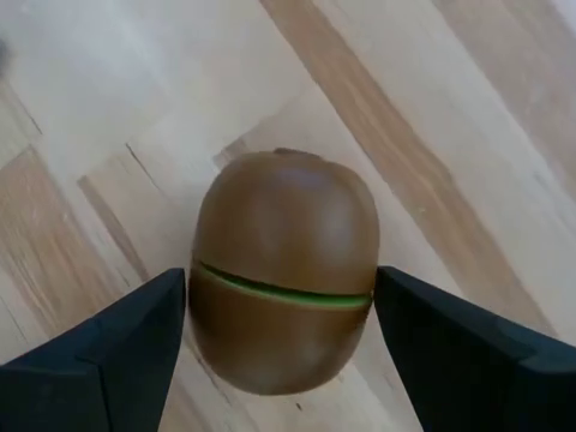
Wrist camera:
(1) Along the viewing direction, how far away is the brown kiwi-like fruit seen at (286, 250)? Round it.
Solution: around 4 inches
